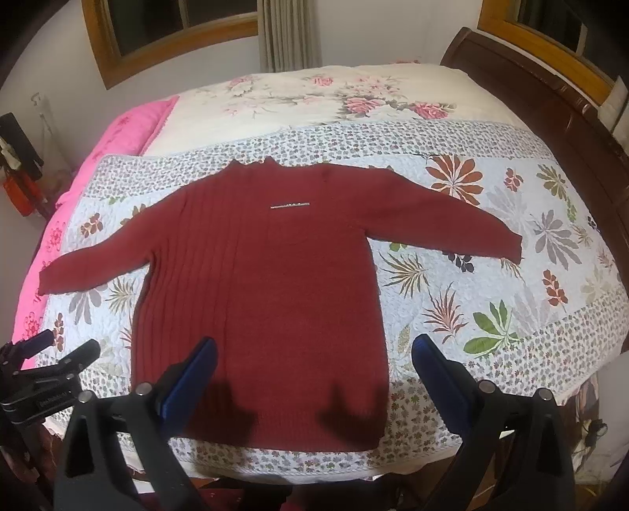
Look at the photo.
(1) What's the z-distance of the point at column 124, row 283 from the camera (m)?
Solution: 0.408 m
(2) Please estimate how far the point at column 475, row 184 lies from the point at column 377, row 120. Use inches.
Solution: 12.9 in
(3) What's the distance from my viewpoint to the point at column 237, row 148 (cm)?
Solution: 59.1 cm
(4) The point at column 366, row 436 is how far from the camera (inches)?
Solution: 11.7 in
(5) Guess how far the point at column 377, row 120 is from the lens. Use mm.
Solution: 581 mm
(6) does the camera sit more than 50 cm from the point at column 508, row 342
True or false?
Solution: False
